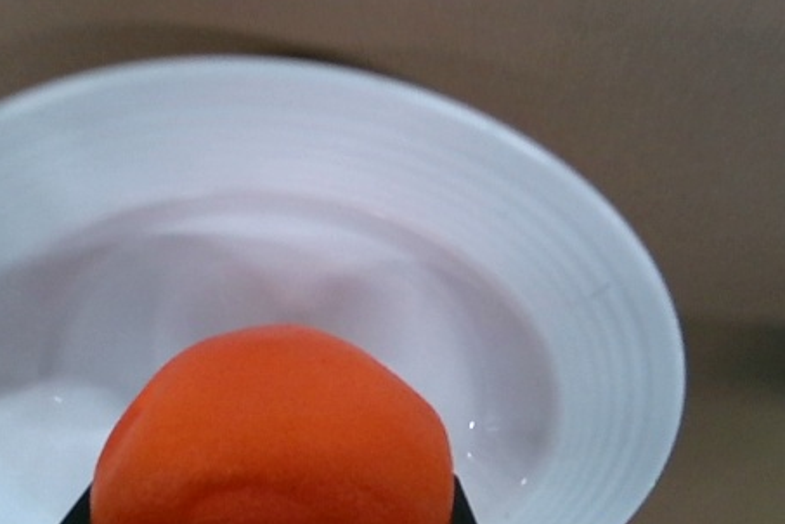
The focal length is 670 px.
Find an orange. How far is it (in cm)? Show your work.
Pixel: (274, 479)
Edge pixels: (92, 501), (451, 501)
Size in pixels = 451 - 92 = 359 px
Actual size: about 6.4 cm
Distance = focal length * actual size / size in pixels = 670 * 6.4 / 359 = 11.9 cm
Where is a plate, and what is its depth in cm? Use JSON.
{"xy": [120, 214], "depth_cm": 15.3}
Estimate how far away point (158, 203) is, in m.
0.15
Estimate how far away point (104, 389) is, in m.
0.19
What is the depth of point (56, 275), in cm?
16.3
